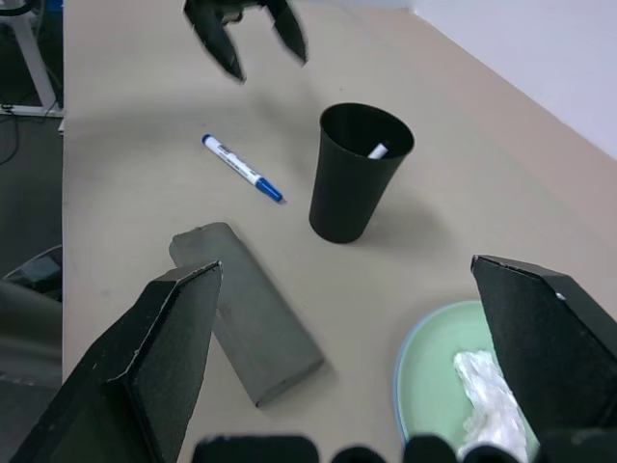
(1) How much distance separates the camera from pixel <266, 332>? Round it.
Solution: I'd estimate 11 in.
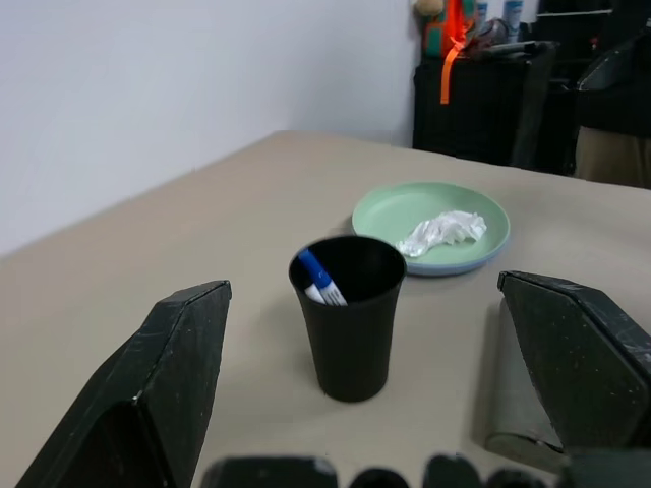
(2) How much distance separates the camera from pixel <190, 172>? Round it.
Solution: I'd estimate 29 in.
